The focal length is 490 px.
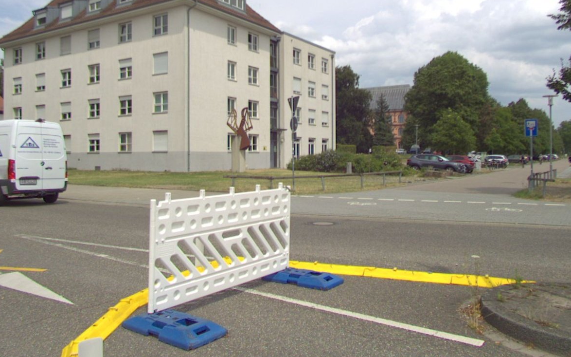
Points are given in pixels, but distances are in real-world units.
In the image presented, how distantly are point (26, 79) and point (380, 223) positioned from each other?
137ft

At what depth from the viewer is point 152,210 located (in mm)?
14263

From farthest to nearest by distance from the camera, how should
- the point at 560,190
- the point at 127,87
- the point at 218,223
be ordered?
the point at 127,87, the point at 560,190, the point at 218,223

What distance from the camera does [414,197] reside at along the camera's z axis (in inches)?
673

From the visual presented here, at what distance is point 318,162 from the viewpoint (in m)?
37.8

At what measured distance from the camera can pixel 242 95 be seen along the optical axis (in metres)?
37.9

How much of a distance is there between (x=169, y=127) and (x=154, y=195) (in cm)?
1509

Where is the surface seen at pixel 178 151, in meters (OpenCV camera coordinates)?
(-7.36, -1.78, 32.88)

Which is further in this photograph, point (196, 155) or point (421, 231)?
point (196, 155)

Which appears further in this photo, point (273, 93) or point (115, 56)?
point (273, 93)

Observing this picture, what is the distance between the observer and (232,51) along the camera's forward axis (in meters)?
36.8

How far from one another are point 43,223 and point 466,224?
921cm

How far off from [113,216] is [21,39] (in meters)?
37.1

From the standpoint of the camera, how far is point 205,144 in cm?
3436

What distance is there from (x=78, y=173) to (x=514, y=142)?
76.6 m

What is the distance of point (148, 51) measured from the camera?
34.1m

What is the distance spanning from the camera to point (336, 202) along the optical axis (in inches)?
617

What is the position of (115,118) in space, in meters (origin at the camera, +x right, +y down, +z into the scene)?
(-13.00, -4.44, 36.22)

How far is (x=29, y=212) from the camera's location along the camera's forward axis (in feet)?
42.5

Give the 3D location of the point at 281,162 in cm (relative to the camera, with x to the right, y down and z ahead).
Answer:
(-38, -137, 4375)

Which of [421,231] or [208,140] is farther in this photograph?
[208,140]

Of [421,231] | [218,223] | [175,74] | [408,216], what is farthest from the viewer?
[175,74]

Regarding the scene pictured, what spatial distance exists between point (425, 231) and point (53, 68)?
39.5 m
